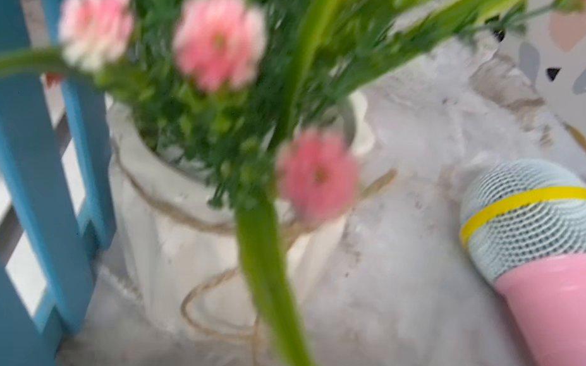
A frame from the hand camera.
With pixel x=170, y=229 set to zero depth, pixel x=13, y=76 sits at -3.6 cm.
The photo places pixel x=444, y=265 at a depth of 21.9 cm.
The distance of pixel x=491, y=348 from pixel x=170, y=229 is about 14.8 cm.
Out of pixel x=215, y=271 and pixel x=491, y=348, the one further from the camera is pixel x=491, y=348.
